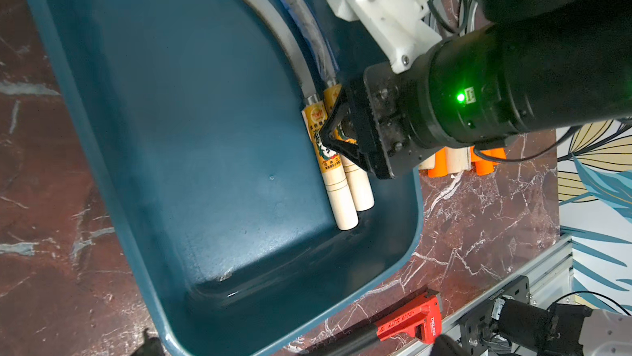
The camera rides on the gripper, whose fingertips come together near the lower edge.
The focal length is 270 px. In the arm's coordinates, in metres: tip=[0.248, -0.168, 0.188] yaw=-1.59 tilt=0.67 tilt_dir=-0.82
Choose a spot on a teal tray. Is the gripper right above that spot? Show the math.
Teal tray: at (184, 141)
Going straight down, the gripper lands at: (205, 251)
Offset right in the picture: about -0.017 m
Offset up in the picture: about 0.089 m
Picture right, in the arm's axes = (cos(yaw), sin(yaw)) = (cos(-1.59), sin(-1.59)) = (-0.019, -1.000)
Picture up, in the arm's axes = (-sin(yaw), cos(yaw)) = (1.000, -0.019)
Move = offset right * picture right + offset up * picture up = -0.017 * (-0.019, -1.000) + 0.089 * (1.000, -0.019) = (0.089, 0.015) m
Target = tip + move = (0.248, -0.168) + (0.089, 0.015) = (0.337, -0.153) m
Distance to move = sqrt(0.089^2 + 0.015^2) = 0.090 m
Lined up (within 0.02 m)? 0.090 >= 0.02, so no
